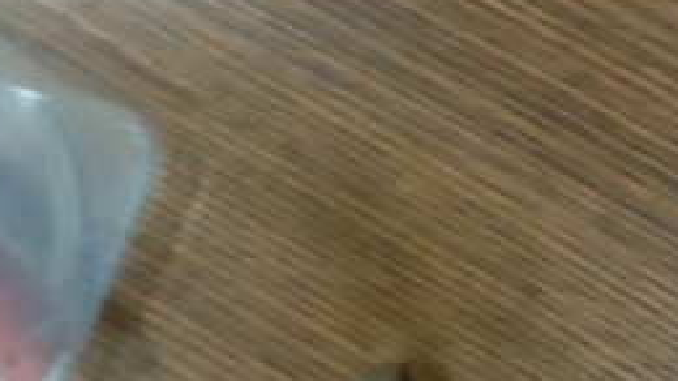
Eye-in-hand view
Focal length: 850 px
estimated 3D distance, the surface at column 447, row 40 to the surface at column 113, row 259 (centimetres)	7.2
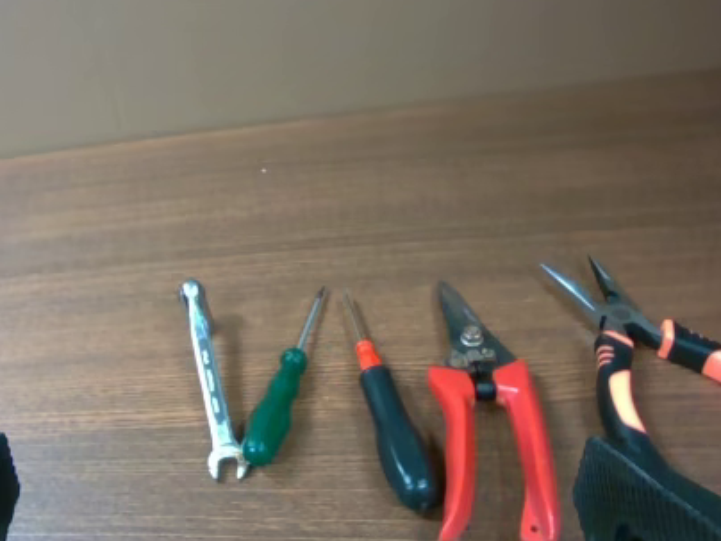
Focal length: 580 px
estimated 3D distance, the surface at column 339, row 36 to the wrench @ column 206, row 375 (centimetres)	38.1
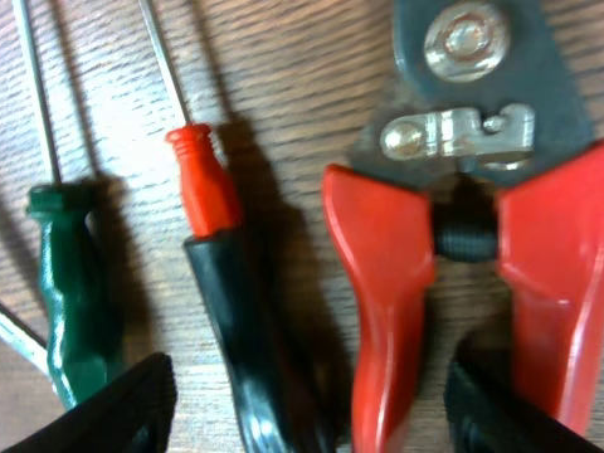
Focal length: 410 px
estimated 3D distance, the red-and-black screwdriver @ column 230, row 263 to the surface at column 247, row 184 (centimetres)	2.1
